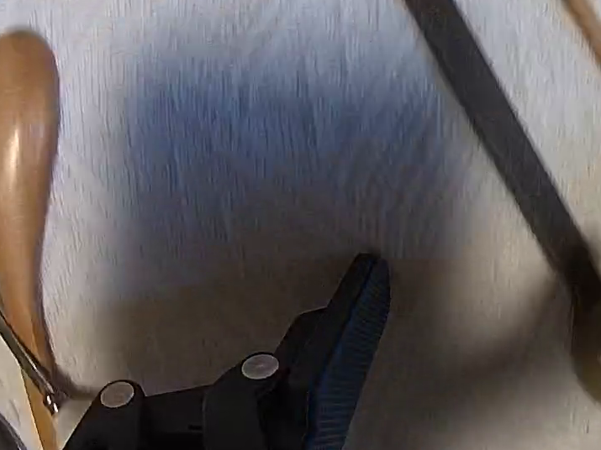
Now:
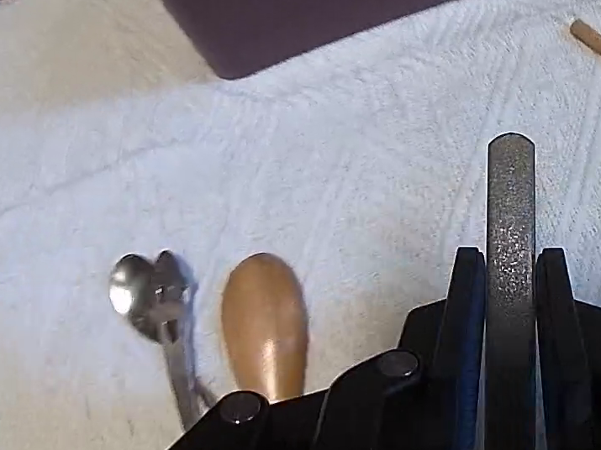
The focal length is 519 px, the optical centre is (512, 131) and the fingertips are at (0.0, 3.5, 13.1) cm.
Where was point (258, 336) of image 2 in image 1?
[3, 141]
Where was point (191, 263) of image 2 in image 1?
out of view
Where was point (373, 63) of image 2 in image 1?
out of view
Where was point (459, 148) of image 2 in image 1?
out of view
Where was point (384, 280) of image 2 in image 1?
[154, 84]
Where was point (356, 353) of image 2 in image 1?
[110, 180]
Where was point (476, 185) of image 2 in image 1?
out of view
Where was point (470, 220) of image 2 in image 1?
[275, 33]
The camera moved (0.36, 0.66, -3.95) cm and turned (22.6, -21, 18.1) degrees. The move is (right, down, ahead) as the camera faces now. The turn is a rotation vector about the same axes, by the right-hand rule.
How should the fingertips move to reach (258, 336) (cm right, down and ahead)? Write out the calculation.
Same point in image 1: (3, 141)
Lens distortion: large, but it mostly cancels out here
With the camera's turn undone = (3, 141) rotated by (-22.6, 21, -18.1) degrees = (300, 448)
Shift in y = 448 - 336 = 112 px
Pixels from centre = 448 - 131 = 317 px
Depth = (focal length * move down - pixels from centre * move ahead) / shift = (519 * 0.66 - 317 * (-3.95)) / 112 = (342.54 - (-1252.15)) / 112 = 1594.69 / 112 = 14.2 cm
Right of the camera ≈ -8.1 cm
Down from the camera ≈ 6.6 cm
From the fingertips = (right, down, depth) - fingertips = (-8.1, 6.6, 14.2) - (0.0, 3.5, 13.1) = (-8.1, 3.1, 1.1) cm
Between the fingers? no
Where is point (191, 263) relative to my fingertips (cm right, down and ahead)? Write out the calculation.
Same point in image 1: out of view, so can't triangulate
Depth by eye ≈ 15.2 cm
Right of the camera ≈ -11.3 cm
Down from the camera ≈ 4.6 cm
From the fingertips = (right, down, depth) - fingertips = (-11.3, 4.6, 15.2) - (0.0, 3.5, 13.1) = (-11.3, 1.1, 2.1) cm
Between the fingers? no
